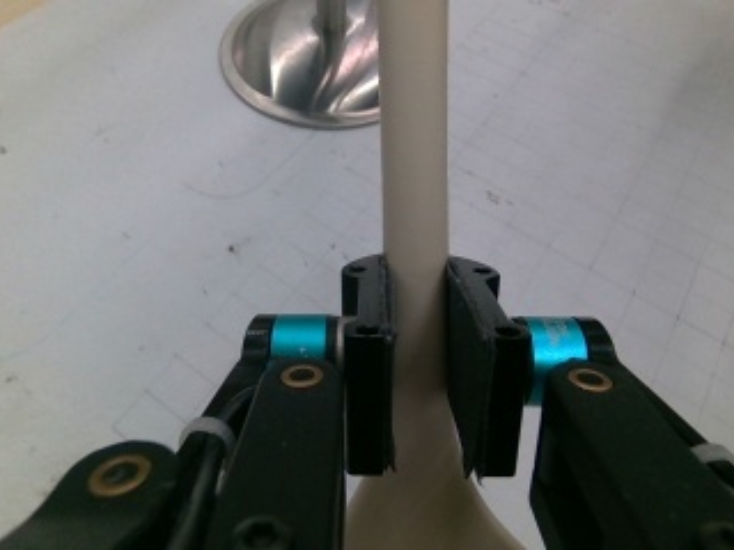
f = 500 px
* **estimated 3D distance, the point at x=528, y=106 to the pale handle @ x=414, y=173:** 26.1 cm
* **sensor-to-pale handle @ x=414, y=173 distance:** 9.0 cm
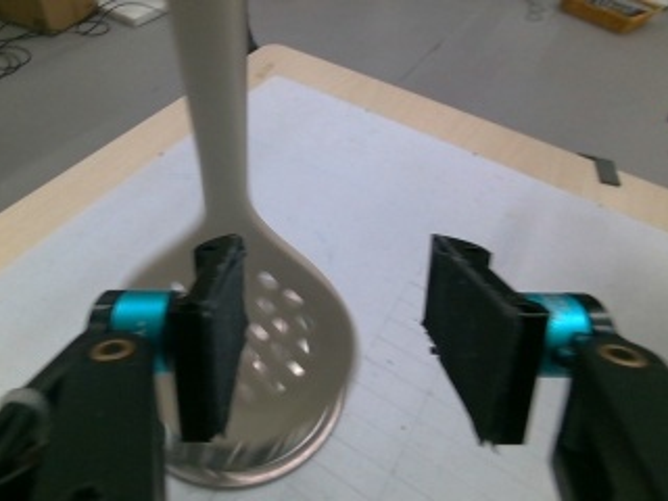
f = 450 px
* **estimated 3D distance, the point at x=395, y=397 to the slotted spoon @ x=289, y=322:** 14.1 cm
* **sensor-to-point at x=40, y=362 distance:** 28.1 cm
